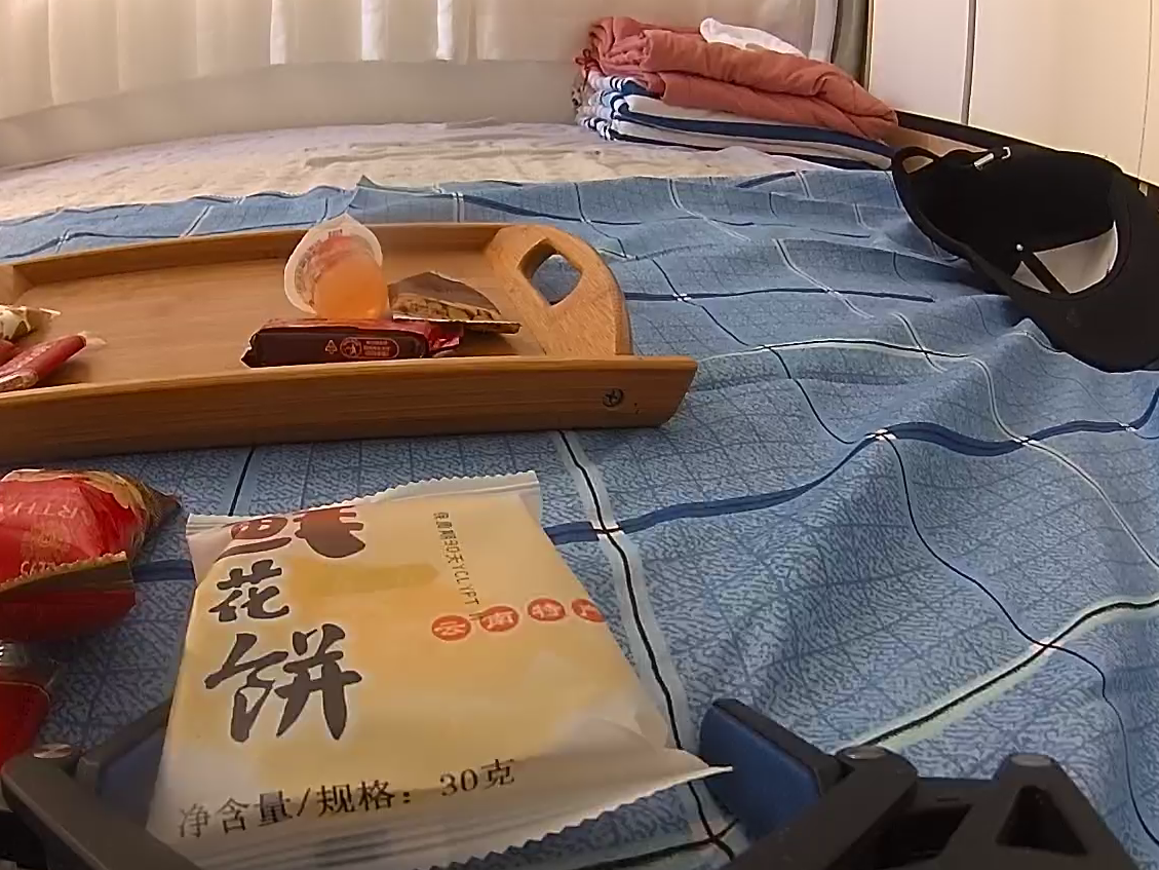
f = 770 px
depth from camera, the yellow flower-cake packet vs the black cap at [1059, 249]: closer
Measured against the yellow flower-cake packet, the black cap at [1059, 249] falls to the right in the image.
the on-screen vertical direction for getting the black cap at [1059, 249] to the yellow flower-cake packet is down
